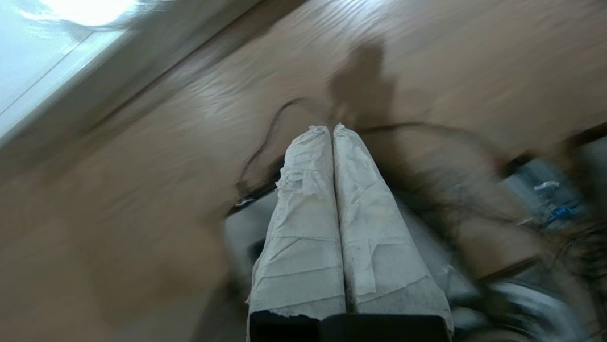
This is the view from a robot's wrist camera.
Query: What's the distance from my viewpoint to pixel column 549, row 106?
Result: Approximately 87.2 cm.
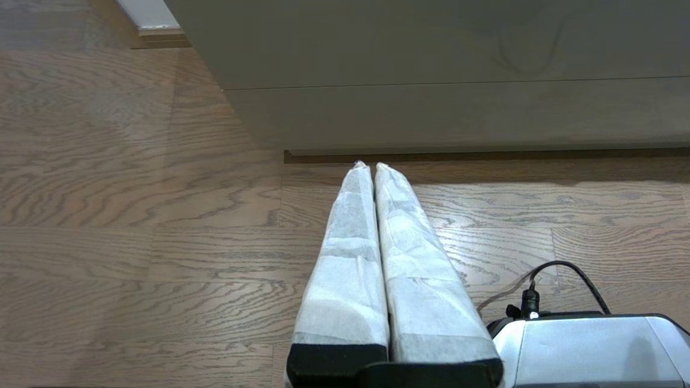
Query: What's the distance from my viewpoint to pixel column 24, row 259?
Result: Approximately 92.7 cm.
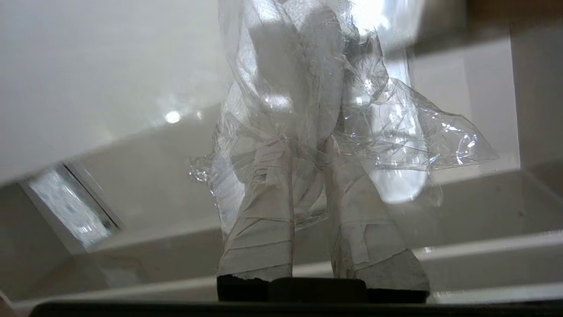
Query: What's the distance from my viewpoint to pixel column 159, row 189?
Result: Approximately 56.5 cm.
